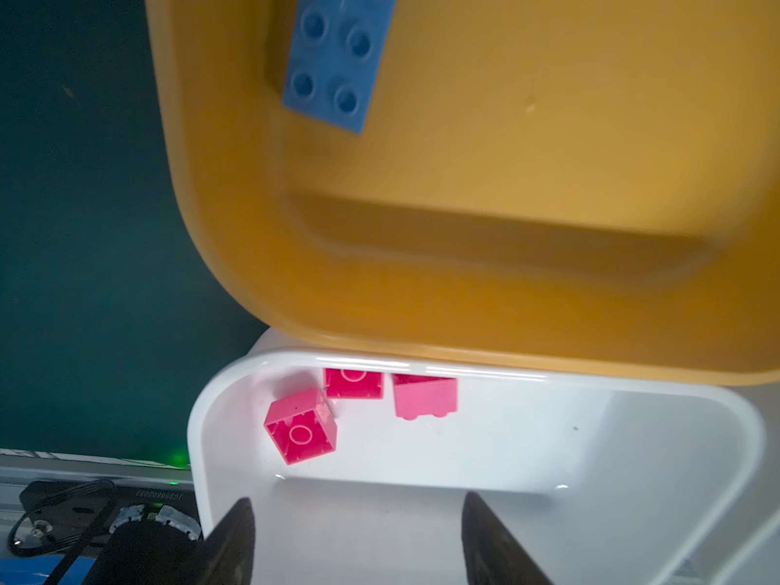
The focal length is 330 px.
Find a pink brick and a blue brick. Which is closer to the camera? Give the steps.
Pink brick: pixel (299, 421), depth ≈ 19.5 cm
Blue brick: pixel (341, 29), depth ≈ 11.4 cm
Depths: 11.4 < 19.5
Answer: blue brick
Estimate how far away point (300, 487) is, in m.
0.241
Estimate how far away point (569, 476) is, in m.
0.231
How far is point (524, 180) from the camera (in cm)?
15.3
